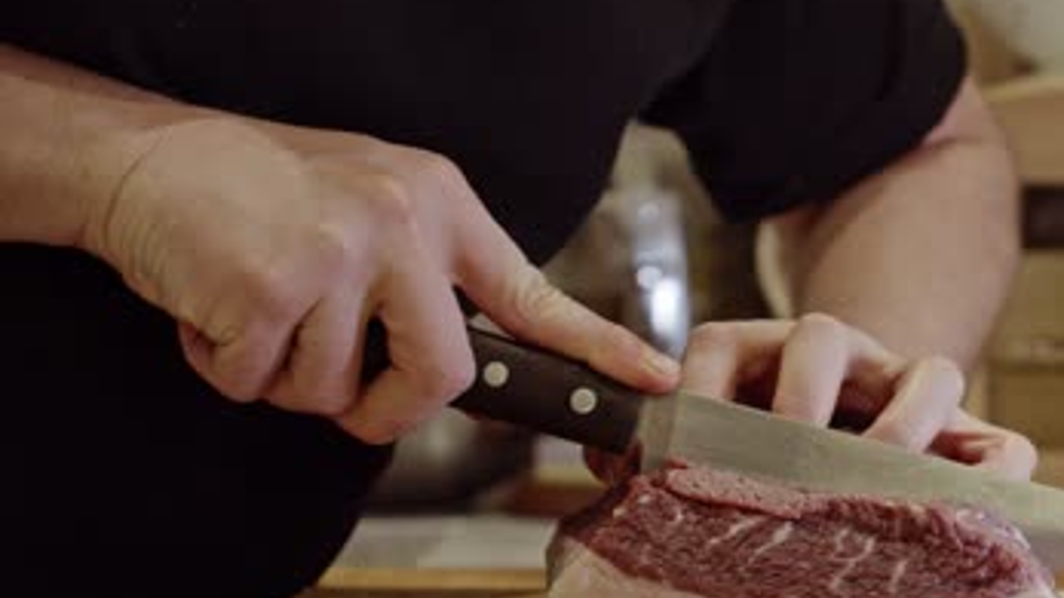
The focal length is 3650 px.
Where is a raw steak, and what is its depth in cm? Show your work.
Position in the image: (792, 575)
Endpoints: (553, 562), (1050, 587)
Size in pixels = √((1050 − 553)² + (587 − 562)²) = 498 px
Actual size ≈ 15.4 cm
Distance = focal length × actual size / size in pixels = 3650 × 15.4 / 498 = 112.9 cm
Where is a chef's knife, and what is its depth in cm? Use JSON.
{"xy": [847, 470], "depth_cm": 115.9}
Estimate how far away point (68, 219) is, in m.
1.111
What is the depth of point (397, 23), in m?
1.195
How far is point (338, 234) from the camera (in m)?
1.082
